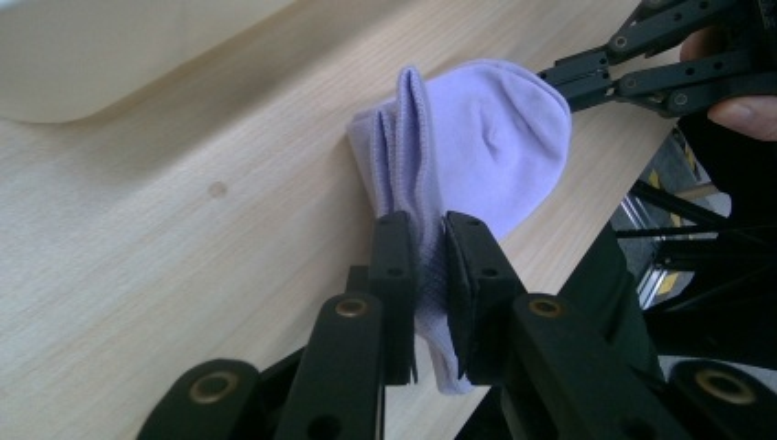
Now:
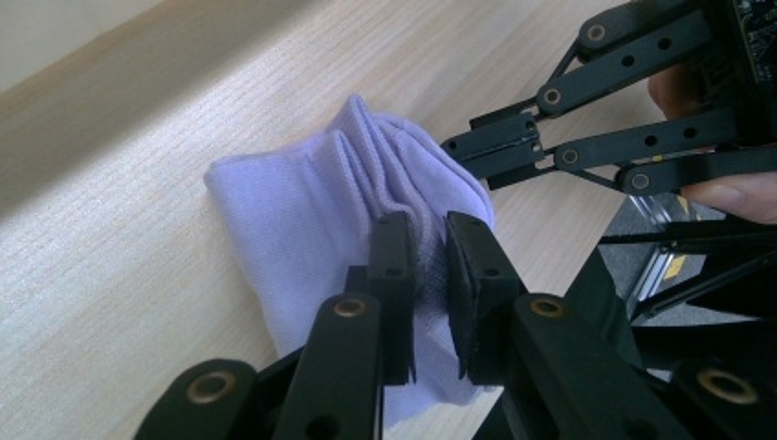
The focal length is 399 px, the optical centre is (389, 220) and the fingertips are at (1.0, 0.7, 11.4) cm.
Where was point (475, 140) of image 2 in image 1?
[560, 72]
